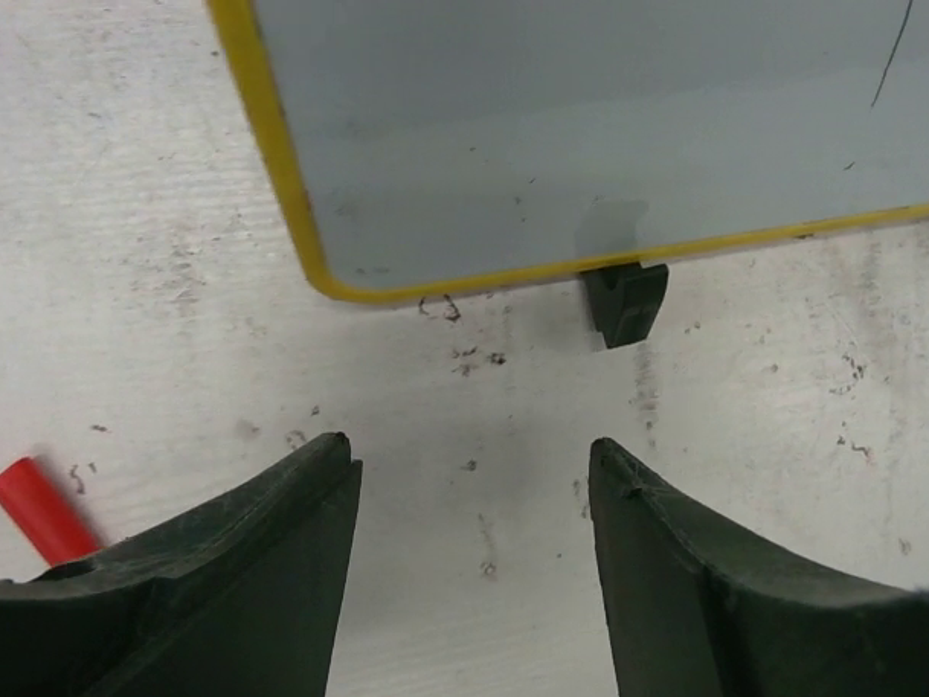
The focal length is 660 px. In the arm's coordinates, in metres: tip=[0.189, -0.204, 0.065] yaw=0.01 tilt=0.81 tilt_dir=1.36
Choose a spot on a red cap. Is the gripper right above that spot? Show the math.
Red cap: pixel (34, 504)
Where the gripper would land: (436, 411)
Error right in the picture ≈ -0.111 m
Error up in the picture ≈ -0.022 m
Picture right, in the arm's axes = (cos(yaw), sin(yaw)) = (cos(0.01), sin(0.01)) = (1.000, 0.010)
Picture up, in the arm's axes = (-sin(yaw), cos(yaw)) = (-0.010, 1.000)
Move = error right × picture right + error up × picture up = -0.111 × (1.000, 0.010) + (-0.022) × (-0.010, 1.000) = (-0.111, -0.023) m
Goal = tip + move = (0.189, -0.204) + (-0.111, -0.023) = (0.078, -0.227) m
Distance to move = √((-0.111)² + (-0.023)²) = 0.113 m
Lined up (within 0.02 m)? 0.113 ≥ 0.02, so no
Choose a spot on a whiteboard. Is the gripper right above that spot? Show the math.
Whiteboard: pixel (533, 138)
Where the gripper would land: (436, 411)
Error right in the picture ≈ 0.010 m
Error up in the picture ≈ 0.064 m
Picture right, in the arm's axes = (cos(yaw), sin(yaw)) = (cos(0.01), sin(0.01)) = (1.000, 0.010)
Picture up, in the arm's axes = (-sin(yaw), cos(yaw)) = (-0.010, 1.000)
Move = error right × picture right + error up × picture up = 0.010 × (1.000, 0.010) + 0.064 × (-0.010, 1.000) = (0.009, 0.064) m
Goal = tip + move = (0.189, -0.204) + (0.009, 0.064) = (0.198, -0.140) m
Distance to move = √(0.009² + 0.064²) = 0.065 m
Lined up (within 0.02 m)? 0.065 ≥ 0.02, so no
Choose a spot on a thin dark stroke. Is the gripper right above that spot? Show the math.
Thin dark stroke: pixel (896, 54)
Where the gripper would land: (436, 411)
Error right in the picture ≈ 0.078 m
Error up in the picture ≈ 0.081 m
Picture right, in the arm's axes = (cos(yaw), sin(yaw)) = (cos(0.01), sin(0.01)) = (1.000, 0.010)
Picture up, in the arm's axes = (-sin(yaw), cos(yaw)) = (-0.010, 1.000)
Move = error right × picture right + error up × picture up = 0.078 × (1.000, 0.010) + 0.081 × (-0.010, 1.000) = (0.077, 0.082) m
Goal = tip + move = (0.189, -0.204) + (0.077, 0.082) = (0.266, -0.122) m
Distance to move = √(0.077² + 0.082²) = 0.112 m
Lined up (within 0.02 m)? 0.112 ≥ 0.02, so no
